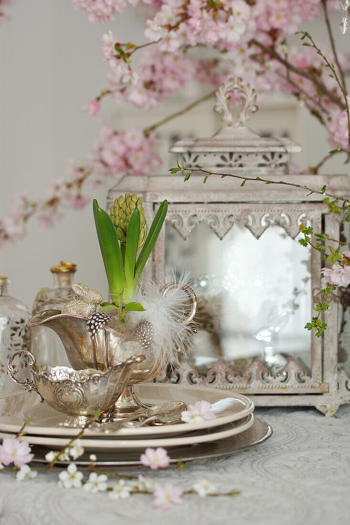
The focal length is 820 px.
Relative to the camera, the silver spoon located at (x=148, y=416) sits at a depth of 34 inches.
The distance from the camera to the glittery bunny figurine is 36 inches.
Between the white feather located at (x=161, y=318) and the point at (x=202, y=252), the one that lies farther from the camera is the point at (x=202, y=252).
The depth of the small silver sauce boat is 32 inches.
For the point at (x=250, y=212) versus the silver tray, the deeper object is the point at (x=250, y=212).
The point at (x=329, y=376) lies at roughly 42 inches from the camera.
The actual distance between the glittery bunny figurine located at (x=83, y=300) and the silver tray located at (x=176, y=453) is close to 8 inches.
In the real scene, the small silver sauce boat located at (x=76, y=386) and the silver spoon located at (x=148, y=416) are separated by 4 inches, point to point.
